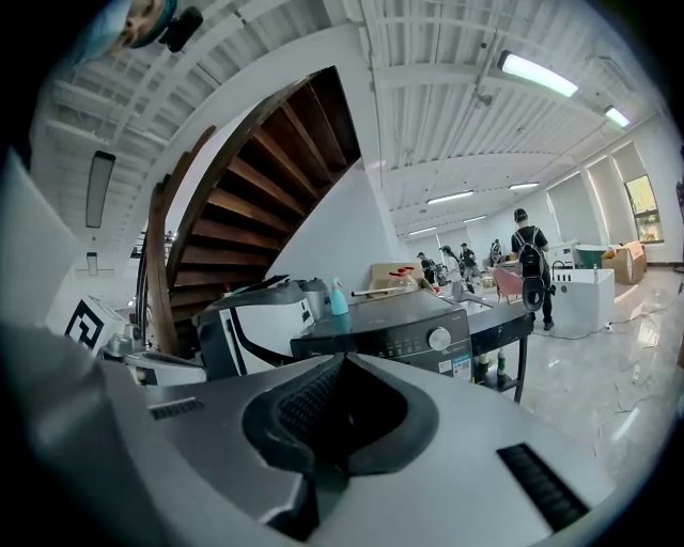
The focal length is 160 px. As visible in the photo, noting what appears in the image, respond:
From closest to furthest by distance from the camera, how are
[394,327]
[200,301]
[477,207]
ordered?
[394,327] < [200,301] < [477,207]

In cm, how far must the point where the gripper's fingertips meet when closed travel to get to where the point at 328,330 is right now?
48.3

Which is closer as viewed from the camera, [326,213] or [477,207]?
[326,213]

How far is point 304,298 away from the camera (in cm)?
106.3

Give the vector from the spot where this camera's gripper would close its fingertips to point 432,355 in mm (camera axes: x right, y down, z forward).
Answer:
(263, 179, 302)

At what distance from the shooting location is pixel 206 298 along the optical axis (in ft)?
4.790

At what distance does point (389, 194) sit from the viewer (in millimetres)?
3234

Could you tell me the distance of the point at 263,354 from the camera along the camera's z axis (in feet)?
2.282

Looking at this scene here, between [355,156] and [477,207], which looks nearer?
[355,156]

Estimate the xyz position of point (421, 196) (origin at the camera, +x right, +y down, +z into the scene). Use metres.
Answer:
(1.881, -1.955, 3.490)

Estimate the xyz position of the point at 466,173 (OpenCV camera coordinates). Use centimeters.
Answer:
(259.9, -218.5, 260.8)

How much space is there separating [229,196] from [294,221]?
97.5cm

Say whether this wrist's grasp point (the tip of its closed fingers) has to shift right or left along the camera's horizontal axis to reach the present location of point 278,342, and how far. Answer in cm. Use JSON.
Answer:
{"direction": "left", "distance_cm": 31.8}

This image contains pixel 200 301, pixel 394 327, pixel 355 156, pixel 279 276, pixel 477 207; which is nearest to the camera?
pixel 394 327

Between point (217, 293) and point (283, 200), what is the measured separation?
51.51 inches

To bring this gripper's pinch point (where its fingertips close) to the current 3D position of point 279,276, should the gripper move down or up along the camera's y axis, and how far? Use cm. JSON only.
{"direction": "up", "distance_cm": 5.1}

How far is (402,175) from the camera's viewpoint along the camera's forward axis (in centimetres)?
247.3

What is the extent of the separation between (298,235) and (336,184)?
82.3 cm

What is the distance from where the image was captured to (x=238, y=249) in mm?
1587

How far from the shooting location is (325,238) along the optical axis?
194.9 cm

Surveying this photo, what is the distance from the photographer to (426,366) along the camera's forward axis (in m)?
0.409

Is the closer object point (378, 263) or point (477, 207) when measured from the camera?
point (378, 263)

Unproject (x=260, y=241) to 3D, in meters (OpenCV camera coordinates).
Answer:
(-0.946, -0.379, 1.665)

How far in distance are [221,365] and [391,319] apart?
0.931 m

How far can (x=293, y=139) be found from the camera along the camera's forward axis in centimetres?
108.2

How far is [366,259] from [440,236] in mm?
4628

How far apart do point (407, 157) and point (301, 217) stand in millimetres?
1896
